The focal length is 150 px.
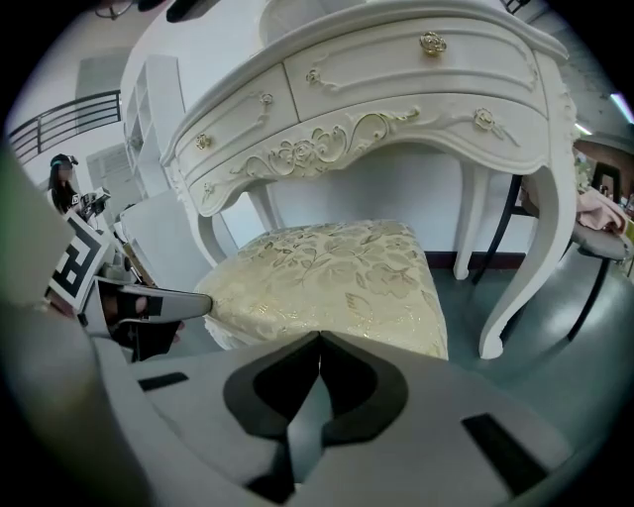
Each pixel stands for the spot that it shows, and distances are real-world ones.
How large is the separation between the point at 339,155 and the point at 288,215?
659 millimetres

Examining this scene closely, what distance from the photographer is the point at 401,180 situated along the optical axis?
0.538m

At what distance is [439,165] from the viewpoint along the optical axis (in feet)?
1.464

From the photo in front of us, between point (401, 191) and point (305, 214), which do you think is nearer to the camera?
point (401, 191)

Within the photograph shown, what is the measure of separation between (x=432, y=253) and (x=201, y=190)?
3.152 feet

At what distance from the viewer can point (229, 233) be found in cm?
110.5

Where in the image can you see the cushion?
(337, 277)

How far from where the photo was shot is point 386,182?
565 millimetres

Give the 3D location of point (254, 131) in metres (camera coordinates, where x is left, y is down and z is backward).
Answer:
(0.116, -0.220, -0.211)

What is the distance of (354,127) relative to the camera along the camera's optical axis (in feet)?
0.546

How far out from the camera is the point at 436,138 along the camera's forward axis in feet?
0.433

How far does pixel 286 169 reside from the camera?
235 millimetres

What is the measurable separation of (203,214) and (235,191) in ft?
0.465

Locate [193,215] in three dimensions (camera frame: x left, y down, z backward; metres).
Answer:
(0.411, -0.129, -0.400)

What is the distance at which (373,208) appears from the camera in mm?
651

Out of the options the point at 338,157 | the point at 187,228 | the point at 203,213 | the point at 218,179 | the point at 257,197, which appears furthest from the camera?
the point at 187,228

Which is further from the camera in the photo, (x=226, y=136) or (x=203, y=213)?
(x=203, y=213)

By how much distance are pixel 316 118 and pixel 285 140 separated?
0.060 m
